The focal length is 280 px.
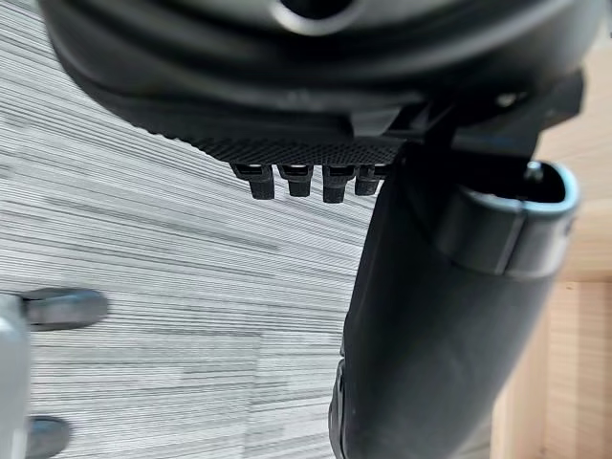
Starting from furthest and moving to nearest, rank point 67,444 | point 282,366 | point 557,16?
point 282,366 → point 67,444 → point 557,16

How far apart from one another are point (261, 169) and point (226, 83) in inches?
2.82

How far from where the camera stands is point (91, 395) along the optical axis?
480 mm

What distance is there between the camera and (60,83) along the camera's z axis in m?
0.480

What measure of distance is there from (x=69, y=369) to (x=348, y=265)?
24.57 inches

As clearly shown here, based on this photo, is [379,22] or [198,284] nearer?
[379,22]

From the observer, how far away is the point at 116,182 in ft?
1.690

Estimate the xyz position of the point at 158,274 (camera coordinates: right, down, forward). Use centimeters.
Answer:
(-30.6, 6.1, 54.5)

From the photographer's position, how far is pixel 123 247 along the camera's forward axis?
51.7 cm

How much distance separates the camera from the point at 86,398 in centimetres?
47.6

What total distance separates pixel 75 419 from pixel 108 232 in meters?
0.313

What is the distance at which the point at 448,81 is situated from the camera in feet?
0.145

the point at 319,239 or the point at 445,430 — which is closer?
the point at 445,430

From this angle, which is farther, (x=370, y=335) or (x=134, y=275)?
(x=134, y=275)

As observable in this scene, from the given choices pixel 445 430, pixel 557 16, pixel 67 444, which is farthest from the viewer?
pixel 67 444

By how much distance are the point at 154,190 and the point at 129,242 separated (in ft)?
0.350

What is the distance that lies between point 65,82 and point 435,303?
27.15 inches

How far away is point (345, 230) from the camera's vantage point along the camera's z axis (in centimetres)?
81.7

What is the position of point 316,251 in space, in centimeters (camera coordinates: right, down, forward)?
(-0.6, 2.3, 75.8)

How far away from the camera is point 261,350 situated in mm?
656

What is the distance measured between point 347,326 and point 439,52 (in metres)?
0.058

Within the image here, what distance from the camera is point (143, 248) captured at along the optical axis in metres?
0.534

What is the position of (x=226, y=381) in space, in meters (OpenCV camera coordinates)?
(-0.197, 0.293, 0.608)
